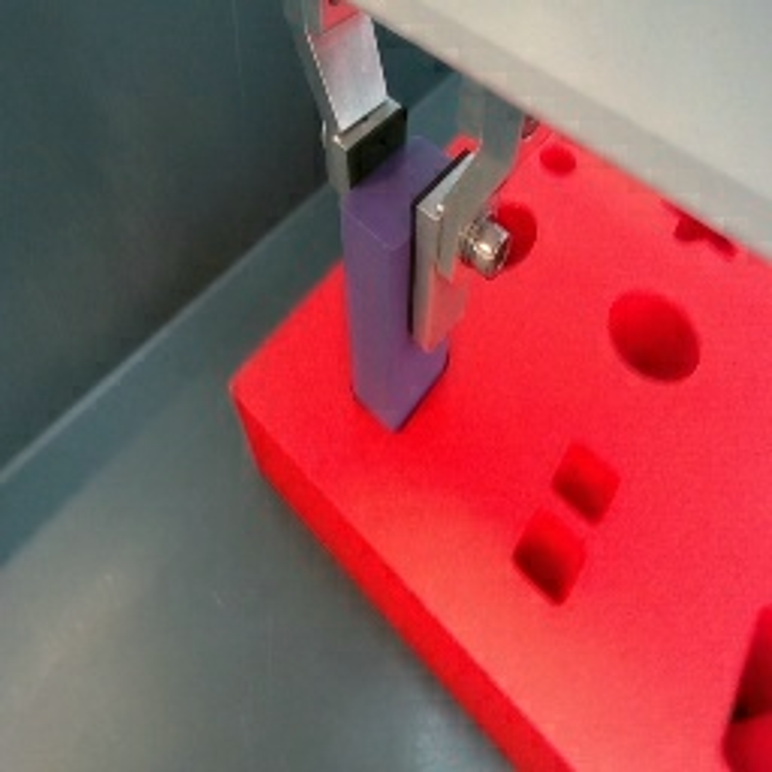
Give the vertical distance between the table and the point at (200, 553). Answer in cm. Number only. 0.0
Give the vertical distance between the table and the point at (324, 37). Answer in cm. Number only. 13.7
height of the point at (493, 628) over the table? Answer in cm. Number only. 4.9
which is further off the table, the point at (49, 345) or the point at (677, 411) point at (677, 411)
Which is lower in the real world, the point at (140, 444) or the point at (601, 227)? point at (140, 444)
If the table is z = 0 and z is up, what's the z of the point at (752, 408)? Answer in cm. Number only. 5.0
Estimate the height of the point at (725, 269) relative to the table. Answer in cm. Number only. 5.0
